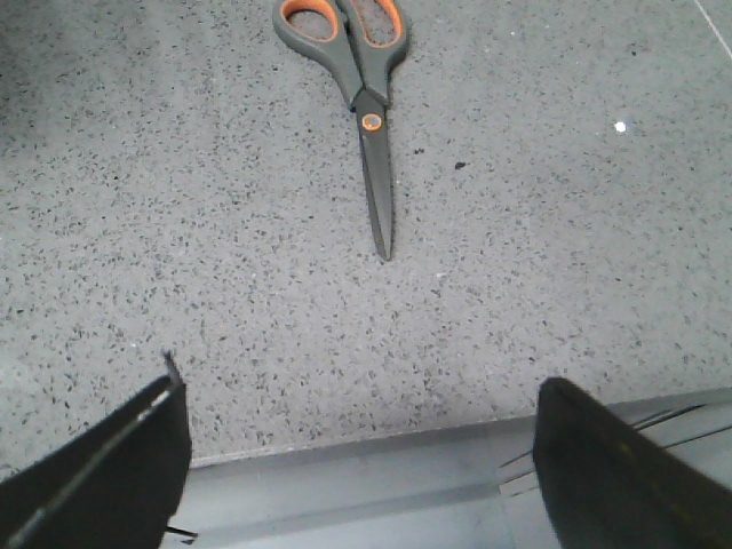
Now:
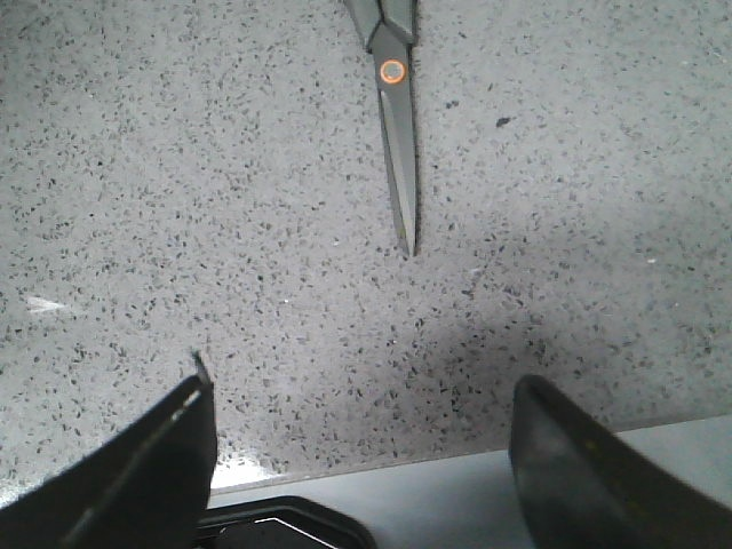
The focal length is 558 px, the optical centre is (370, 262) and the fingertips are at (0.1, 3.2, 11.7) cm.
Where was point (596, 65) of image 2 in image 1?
[530, 131]
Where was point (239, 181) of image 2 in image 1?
[239, 197]
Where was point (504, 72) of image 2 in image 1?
[460, 132]
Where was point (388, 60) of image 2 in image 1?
[369, 113]
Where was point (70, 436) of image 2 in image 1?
[58, 408]
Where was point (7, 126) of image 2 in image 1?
[35, 145]
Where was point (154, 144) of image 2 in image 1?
[167, 166]
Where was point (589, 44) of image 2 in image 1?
[524, 116]
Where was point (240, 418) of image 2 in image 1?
[229, 393]
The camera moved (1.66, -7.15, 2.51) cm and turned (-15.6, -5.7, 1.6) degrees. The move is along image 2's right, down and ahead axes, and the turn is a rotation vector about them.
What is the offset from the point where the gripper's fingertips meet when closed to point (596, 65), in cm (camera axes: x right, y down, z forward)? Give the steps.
In image 1: (530, 131)
Lens distortion: small
With the camera's turn undone = (530, 131) rotated by (15.6, 5.7, -1.6) degrees = (608, -60)
Shift in y = -60 - 65 = -125 px
Pixels from centre = -60 - 262 = -322 px
Depth = (focal length * move down - pixels from centre * move ahead) / shift = (558 * (-7.15) - (-322) * 2.51) / (-125) = (-3989.7 - (-808.22)) / (-125) = -3181.48 / (-125) = 25.5 cm
Right of the camera = (x - centre x) * depth / focal length = (596 - 370) * 25.5 / 558 = 10.3 cm
Down from the camera = (y - centre y) * depth / focal length = (65 - 262) * 25.5 / 558 = -9.0 cm
Offset = (right, down, depth) - fingertips = (10.3, -9.0, 25.5) - (0.1, 3.2, 11.7) = (10.2, -12.2, 13.8) cm
Between the fingers? no
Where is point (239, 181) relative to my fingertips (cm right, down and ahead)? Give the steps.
In image 1: (239, 197)
Lens distortion: small
With the camera's turn undone = (239, 197) rotated by (15.6, 5.7, -1.6) degrees = (286, 40)
Shift in y = 40 - 181 = -141 px
Pixels from centre = 40 - 262 = -222 px
Depth = (focal length * move down - pixels from centre * move ahead) / shift = (558 * (-7.15) - (-222) * 2.51) / (-141) = (-3989.7 - (-557.22)) / (-141) = -3432.48 / (-141) = 24.3 cm
Right of the camera = (x - centre x) * depth / focal length = (239 - 370) * 24.3 / 558 = -5.7 cm
Down from the camera = (y - centre y) * depth / focal length = (181 - 262) * 24.3 / 558 = -3.5 cm
Offset = (right, down, depth) - fingertips = (-5.7, -3.5, 24.3) - (0.1, 3.2, 11.7) = (-5.8, -6.7, 12.6) cm
Between the fingers? no
